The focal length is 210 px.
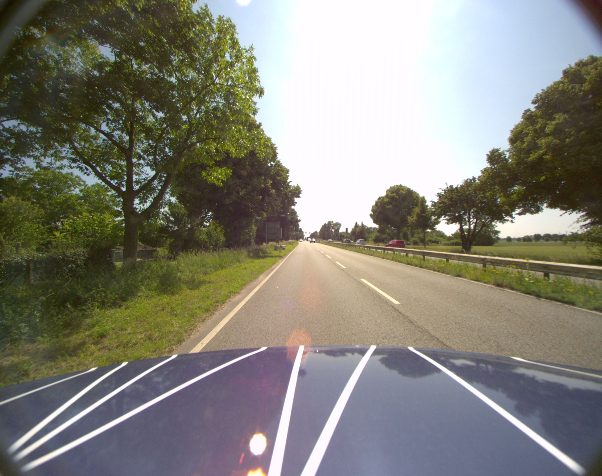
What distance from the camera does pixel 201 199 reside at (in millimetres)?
17029

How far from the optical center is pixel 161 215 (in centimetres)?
924

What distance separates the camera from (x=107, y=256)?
15578 millimetres

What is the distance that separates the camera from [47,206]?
24.3 metres

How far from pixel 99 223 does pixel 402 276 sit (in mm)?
20314

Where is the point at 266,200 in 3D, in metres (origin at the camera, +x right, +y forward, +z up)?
(-3.33, 19.58, 3.70)

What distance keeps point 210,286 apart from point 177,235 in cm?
2432

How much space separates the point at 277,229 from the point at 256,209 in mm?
6415

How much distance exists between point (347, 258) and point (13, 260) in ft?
60.8

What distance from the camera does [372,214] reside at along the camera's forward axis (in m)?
54.5

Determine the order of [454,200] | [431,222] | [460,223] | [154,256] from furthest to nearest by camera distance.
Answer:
[431,222] > [154,256] > [460,223] > [454,200]

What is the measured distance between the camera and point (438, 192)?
91.1 ft

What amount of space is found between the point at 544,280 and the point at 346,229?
2783cm

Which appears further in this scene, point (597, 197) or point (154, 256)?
point (154, 256)

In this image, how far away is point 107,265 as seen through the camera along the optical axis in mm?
15155

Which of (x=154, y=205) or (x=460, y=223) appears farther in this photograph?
(x=460, y=223)

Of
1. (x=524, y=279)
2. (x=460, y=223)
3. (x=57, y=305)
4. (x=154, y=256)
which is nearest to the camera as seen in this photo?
(x=57, y=305)

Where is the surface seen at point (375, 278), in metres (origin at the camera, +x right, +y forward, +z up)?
(3.00, 8.64, -1.55)

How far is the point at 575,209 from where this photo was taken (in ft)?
52.8

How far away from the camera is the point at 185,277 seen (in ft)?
24.8

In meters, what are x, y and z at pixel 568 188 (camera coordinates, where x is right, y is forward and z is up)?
(18.30, 14.51, 3.53)

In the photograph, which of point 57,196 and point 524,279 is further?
point 57,196

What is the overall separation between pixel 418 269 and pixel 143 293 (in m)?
11.3
